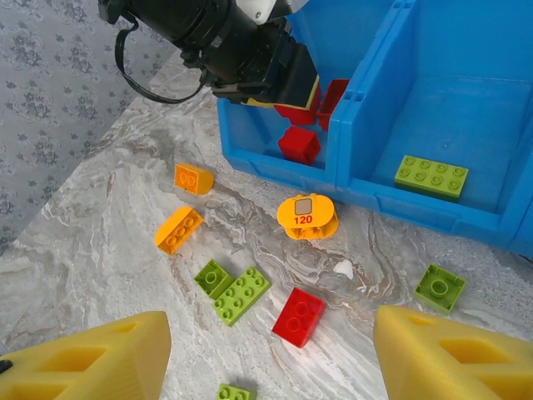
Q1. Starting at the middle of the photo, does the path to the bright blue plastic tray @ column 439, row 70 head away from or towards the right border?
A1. towards

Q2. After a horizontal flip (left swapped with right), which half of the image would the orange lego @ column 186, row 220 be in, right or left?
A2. right

